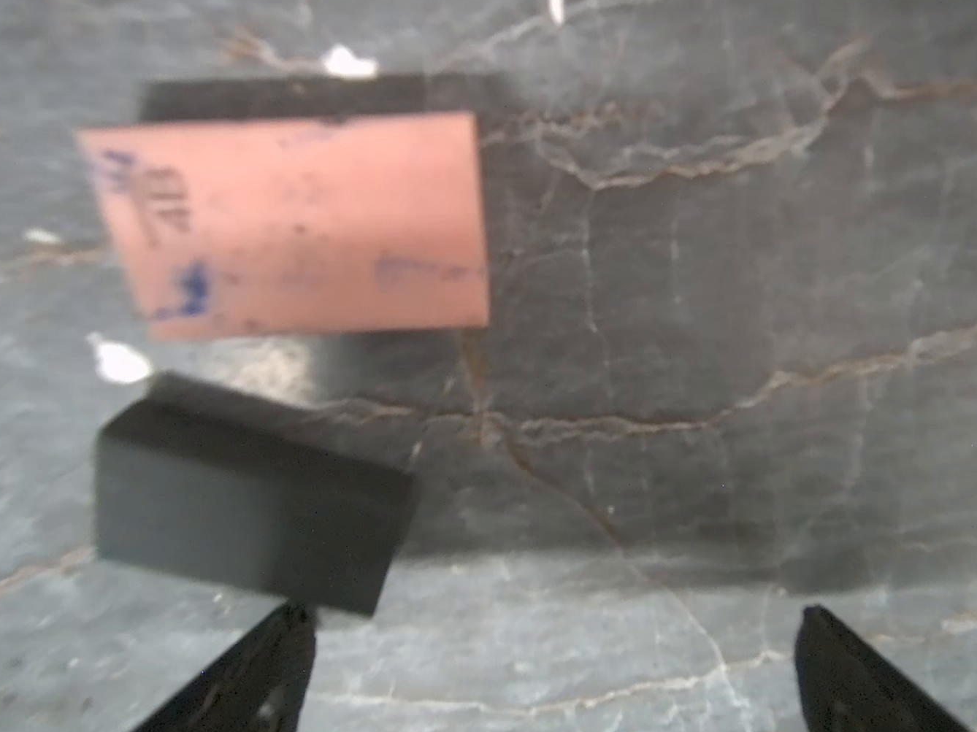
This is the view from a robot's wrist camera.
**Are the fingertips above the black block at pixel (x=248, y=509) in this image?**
no

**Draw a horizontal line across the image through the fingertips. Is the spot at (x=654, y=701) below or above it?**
below

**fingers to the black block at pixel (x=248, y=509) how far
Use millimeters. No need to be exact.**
59

